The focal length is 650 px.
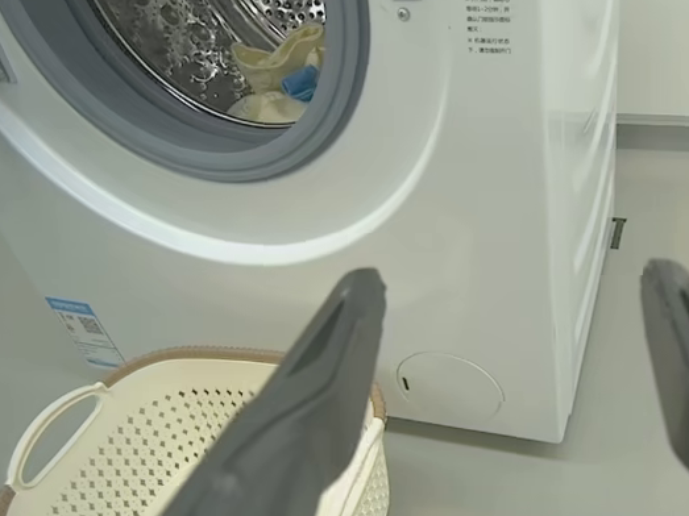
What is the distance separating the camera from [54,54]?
60.8cm

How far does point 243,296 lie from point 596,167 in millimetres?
379

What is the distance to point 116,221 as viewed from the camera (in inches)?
27.06

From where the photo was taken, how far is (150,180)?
2.165ft

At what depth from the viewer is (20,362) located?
100.6 cm

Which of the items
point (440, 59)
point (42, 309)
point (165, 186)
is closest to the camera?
point (440, 59)

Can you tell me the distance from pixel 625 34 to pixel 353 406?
104.1 cm

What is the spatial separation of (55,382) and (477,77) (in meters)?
0.739

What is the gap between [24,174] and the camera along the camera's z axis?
0.701 m

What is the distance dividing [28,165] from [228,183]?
200 mm

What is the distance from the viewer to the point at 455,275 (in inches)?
21.32

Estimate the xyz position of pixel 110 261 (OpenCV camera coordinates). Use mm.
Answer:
(-228, 2, 737)

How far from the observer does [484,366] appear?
1.968 ft

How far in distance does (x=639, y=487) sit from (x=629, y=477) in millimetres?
15

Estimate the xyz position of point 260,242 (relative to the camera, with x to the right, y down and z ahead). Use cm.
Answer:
(-7.4, -1.3, 64.5)

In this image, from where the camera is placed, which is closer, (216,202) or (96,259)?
(216,202)

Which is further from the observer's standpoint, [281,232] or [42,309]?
[42,309]

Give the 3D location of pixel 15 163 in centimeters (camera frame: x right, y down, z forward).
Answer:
(-30.1, -9.0, 69.7)

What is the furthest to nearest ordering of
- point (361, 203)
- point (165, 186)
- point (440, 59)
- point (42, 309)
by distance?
point (42, 309)
point (165, 186)
point (361, 203)
point (440, 59)

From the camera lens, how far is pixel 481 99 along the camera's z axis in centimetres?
42.8

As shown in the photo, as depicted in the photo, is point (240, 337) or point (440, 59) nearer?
point (440, 59)

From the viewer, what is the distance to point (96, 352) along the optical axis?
2.876 ft

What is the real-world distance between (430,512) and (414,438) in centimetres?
8.9
